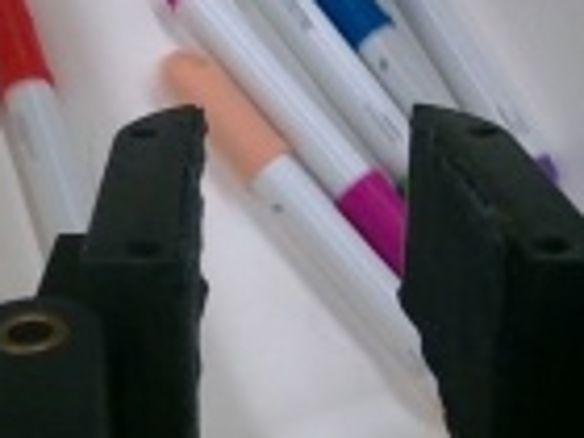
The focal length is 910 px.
How far from the point at column 289, row 77 is the point at column 281, row 177? In meters, please.
0.033m
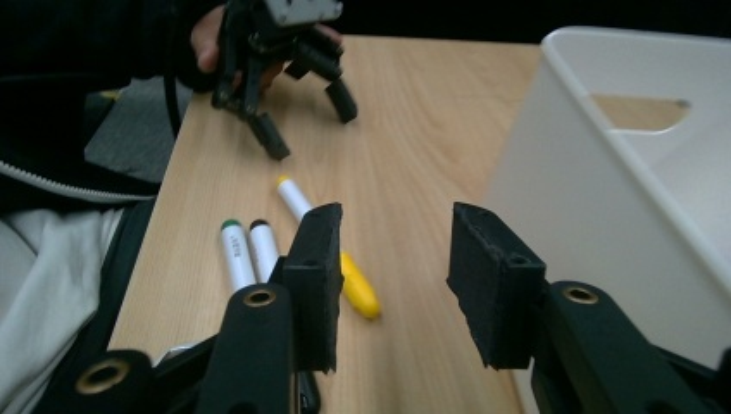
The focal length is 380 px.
How far from the point at column 145, row 35 is the point at column 457, row 261? In meters, please.
0.381m
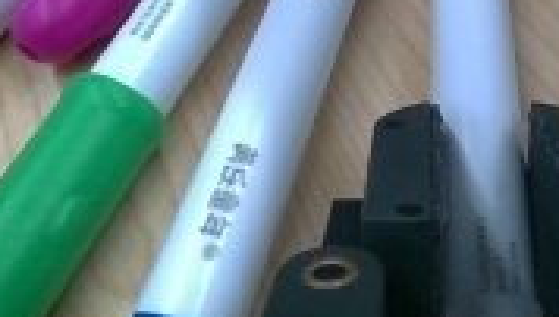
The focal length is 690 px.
How far from the point at column 183, row 258 is the point at column 102, row 73? In meters, please.
0.036m
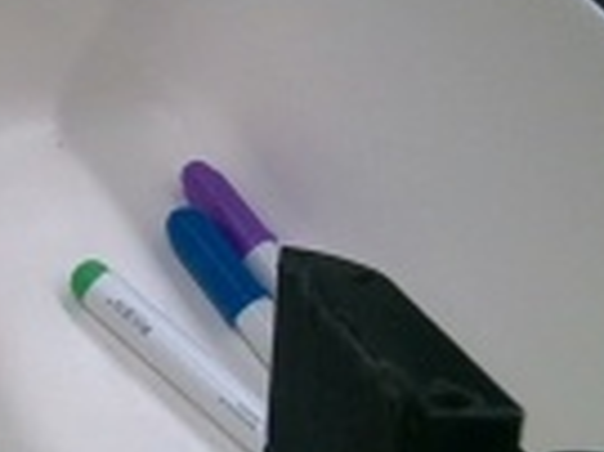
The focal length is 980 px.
How far from the point at column 11, row 413 is the point at column 597, row 87? In meters, please.
0.186m
